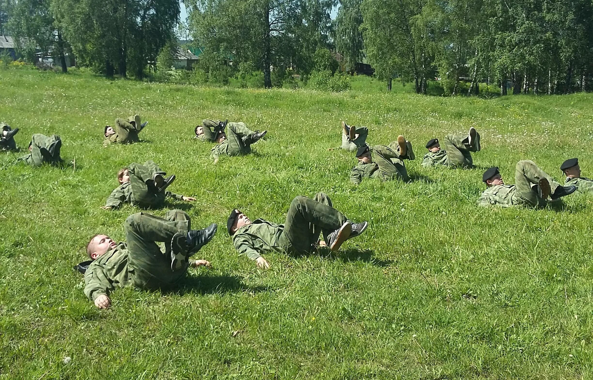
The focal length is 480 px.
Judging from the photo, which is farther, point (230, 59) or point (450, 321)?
point (230, 59)

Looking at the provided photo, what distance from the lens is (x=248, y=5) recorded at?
4591 cm

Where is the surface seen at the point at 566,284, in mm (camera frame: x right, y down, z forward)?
(3164, 1105, 5629)

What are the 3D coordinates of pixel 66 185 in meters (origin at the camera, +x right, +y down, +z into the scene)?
(-5.06, -0.10, 10.59)

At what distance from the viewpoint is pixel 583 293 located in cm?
535

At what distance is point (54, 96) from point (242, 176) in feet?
66.9

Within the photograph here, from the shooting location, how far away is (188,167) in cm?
1223

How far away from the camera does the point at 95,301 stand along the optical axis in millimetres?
5320

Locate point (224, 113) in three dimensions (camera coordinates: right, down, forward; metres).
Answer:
(-3.54, -3.73, 23.56)

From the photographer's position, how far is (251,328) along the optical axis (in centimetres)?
486

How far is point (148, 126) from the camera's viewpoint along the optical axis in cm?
1931

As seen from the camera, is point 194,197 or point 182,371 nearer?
point 182,371

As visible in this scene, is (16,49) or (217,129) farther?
(16,49)

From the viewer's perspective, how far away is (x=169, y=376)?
416 cm

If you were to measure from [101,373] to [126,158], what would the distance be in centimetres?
982

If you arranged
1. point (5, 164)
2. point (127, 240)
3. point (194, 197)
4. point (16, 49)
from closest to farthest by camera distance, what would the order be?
point (127, 240)
point (194, 197)
point (5, 164)
point (16, 49)

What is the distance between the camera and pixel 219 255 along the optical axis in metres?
6.88

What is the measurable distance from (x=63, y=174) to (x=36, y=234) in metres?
4.45

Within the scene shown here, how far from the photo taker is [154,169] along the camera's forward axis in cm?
905

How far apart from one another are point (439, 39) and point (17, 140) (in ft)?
121

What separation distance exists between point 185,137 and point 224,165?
17.1 ft

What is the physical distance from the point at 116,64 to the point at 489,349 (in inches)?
1920

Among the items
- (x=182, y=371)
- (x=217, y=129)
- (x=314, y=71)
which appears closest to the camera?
(x=182, y=371)
